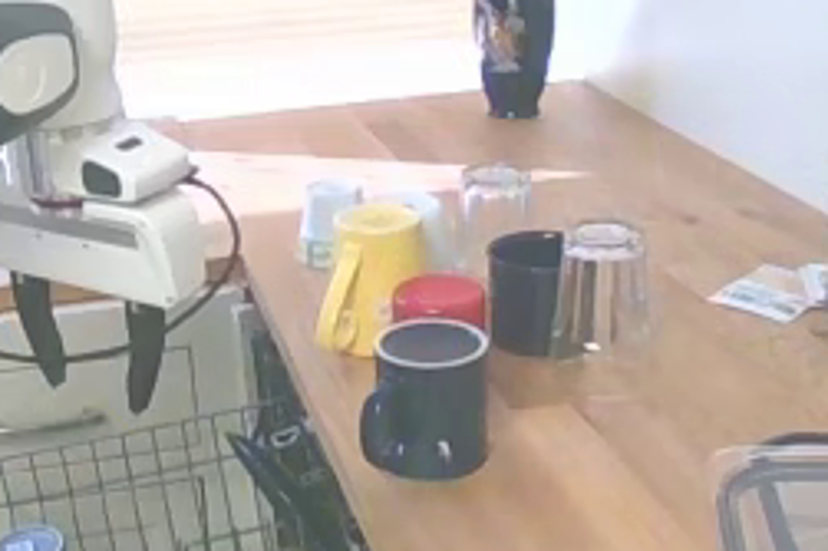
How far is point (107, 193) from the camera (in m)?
0.852
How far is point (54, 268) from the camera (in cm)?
93.1
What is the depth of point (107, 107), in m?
0.867
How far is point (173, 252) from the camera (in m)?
0.866
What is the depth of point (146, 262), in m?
0.877
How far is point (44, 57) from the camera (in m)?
0.787
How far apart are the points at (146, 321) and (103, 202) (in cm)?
10.0
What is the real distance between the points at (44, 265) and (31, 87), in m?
0.186
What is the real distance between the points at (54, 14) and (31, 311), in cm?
26.2
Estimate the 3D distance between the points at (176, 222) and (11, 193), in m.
0.138
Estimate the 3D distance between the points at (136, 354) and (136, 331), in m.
0.019
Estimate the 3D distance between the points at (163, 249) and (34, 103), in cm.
13.3
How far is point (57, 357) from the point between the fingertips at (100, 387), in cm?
4.4
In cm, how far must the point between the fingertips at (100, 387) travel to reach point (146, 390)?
5.0
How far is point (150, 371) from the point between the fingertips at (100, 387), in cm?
5.8
